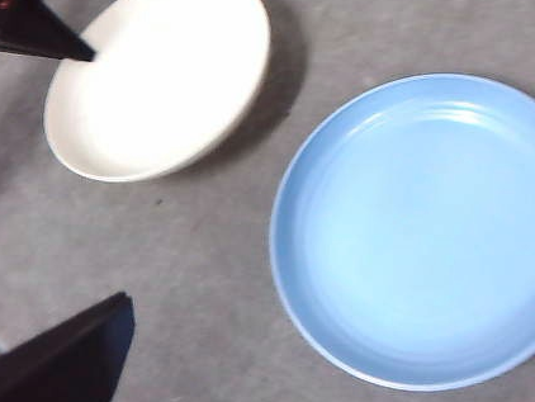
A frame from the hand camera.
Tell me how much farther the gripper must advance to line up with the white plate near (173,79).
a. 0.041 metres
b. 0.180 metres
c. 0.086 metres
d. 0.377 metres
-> d
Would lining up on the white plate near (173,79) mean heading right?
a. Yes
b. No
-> b
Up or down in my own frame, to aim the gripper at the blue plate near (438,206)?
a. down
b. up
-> a
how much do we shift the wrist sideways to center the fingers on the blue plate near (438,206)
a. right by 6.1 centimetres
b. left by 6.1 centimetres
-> a
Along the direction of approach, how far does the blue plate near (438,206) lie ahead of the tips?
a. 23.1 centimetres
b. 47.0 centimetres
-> a
